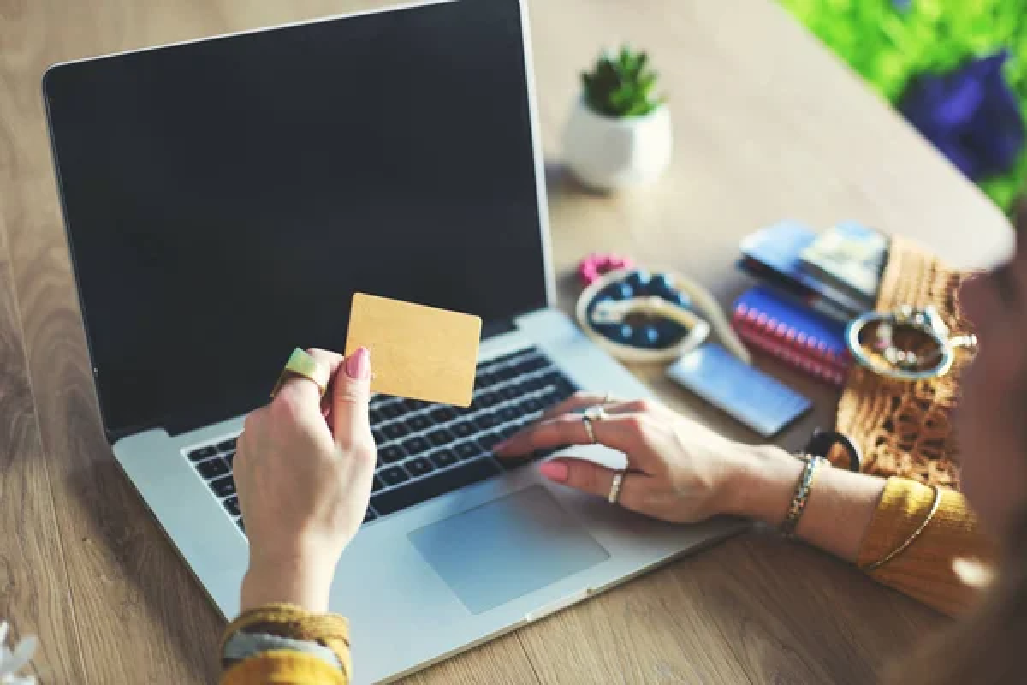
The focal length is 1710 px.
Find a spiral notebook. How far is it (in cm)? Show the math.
Location: (793, 334)
Endpoints: (736, 300), (848, 367)
Size in pixels = √((848 − 736)² + (367 − 300)²) = 131 px
True size ≈ 10.1 cm
Depth = focal length × true size ÷ size in pixels = 1710 × 10.1 ÷ 131 = 131.8 cm
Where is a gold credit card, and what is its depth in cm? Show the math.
Location: (416, 348)
Endpoints: (350, 315), (473, 377)
Size in pixels = √((473 − 350)² + (377 − 315)²) = 138 px
True size ≈ 8.6 cm
Depth = focal length × true size ÷ size in pixels = 1710 × 8.6 ÷ 138 = 106.6 cm
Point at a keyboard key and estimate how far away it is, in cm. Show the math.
Location: (433, 485)
Endpoints: (375, 506), (495, 464)
Size in pixels = √((495 − 375)² + (506 − 464)²) = 127 px
True size ≈ 8.6 cm
Depth = focal length × true size ÷ size in pixels = 1710 × 8.6 ÷ 127 = 115.8 cm
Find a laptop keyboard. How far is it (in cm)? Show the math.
Location: (430, 435)
Endpoints: (218, 497), (574, 391)
Size in pixels = √((574 − 218)² + (497 − 391)²) = 371 px
True size ≈ 25.9 cm
Depth = focal length × true size ÷ size in pixels = 1710 × 25.9 ÷ 371 = 119.4 cm
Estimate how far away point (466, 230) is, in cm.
124.5
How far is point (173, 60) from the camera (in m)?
1.103
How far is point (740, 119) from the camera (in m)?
1.597
